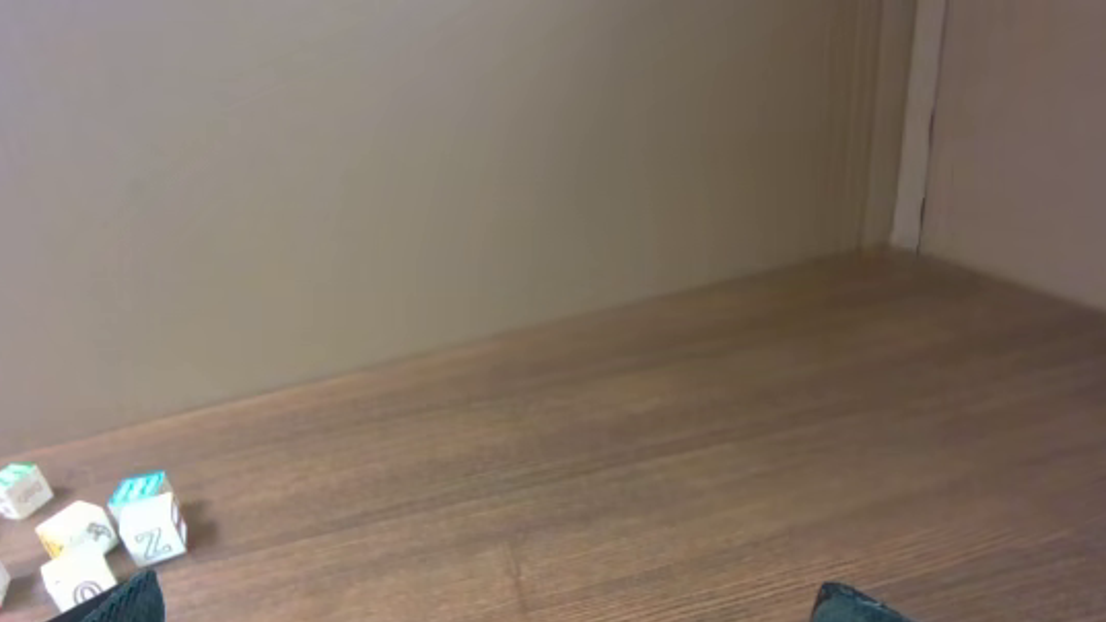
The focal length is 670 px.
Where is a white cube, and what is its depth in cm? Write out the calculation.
Position in the image: (13, 491)
Opposite edges: (3, 471), (30, 512)
Apparent size = √((30 − 3)² + (512 − 471)²) = 49 px
Physical size ≈ 3.6 cm
Depth = focal length × physical size / apparent size = 670 × 3.6 / 49 = 49.2 cm
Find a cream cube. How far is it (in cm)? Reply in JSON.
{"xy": [77, 526], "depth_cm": 41.9}
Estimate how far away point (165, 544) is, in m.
0.41
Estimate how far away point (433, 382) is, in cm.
58.1
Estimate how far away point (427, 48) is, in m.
0.54
